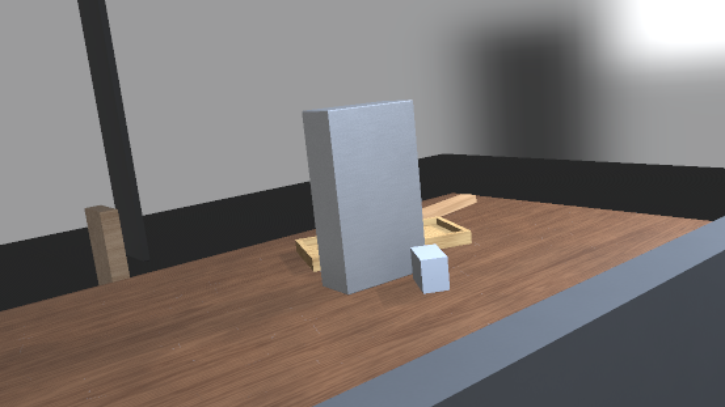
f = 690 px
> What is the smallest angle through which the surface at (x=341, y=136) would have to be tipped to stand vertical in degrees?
~0 deg.
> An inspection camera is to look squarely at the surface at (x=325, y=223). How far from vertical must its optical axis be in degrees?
~90 deg.
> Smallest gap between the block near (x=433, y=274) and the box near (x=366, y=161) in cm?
~1.2 centimeters.
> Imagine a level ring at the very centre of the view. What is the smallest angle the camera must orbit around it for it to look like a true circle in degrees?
~79 deg.
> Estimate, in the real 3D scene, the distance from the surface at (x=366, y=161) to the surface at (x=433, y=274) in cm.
~12.4 centimeters.
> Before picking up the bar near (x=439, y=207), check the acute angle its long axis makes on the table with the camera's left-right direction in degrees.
~50 deg.
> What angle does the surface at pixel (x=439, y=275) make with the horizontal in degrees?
~90 deg.
